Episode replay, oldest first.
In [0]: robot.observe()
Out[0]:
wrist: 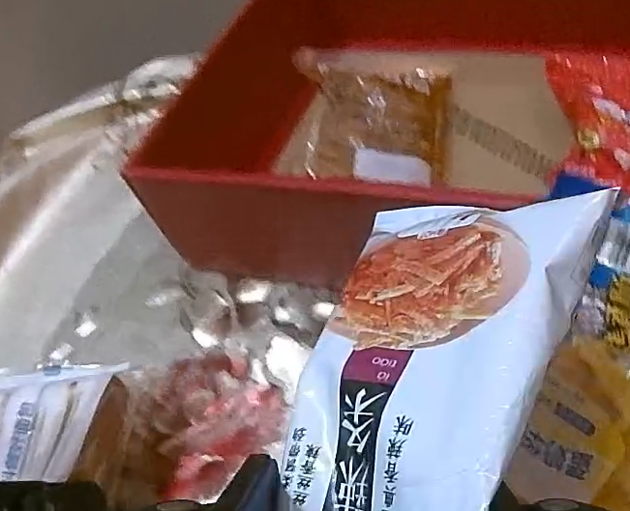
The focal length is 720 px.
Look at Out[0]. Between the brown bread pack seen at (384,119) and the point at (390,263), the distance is twenty centimetres.
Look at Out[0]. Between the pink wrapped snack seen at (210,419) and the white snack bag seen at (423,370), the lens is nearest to the white snack bag.
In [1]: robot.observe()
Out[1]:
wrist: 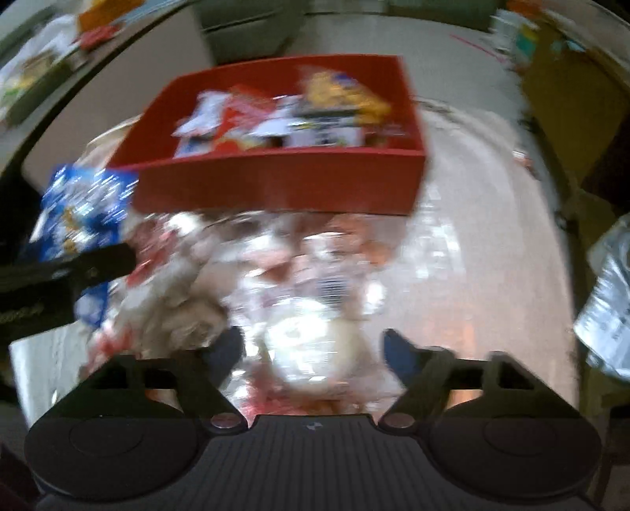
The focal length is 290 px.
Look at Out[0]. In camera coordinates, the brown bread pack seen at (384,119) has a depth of thirty-three centimetres.
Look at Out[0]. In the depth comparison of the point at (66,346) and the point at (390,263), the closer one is the point at (390,263).
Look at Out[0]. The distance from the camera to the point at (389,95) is thirty-four centimetres.
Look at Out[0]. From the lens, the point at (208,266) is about thirty-three centimetres away.
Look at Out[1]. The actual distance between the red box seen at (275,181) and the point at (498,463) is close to twenty-one centimetres.
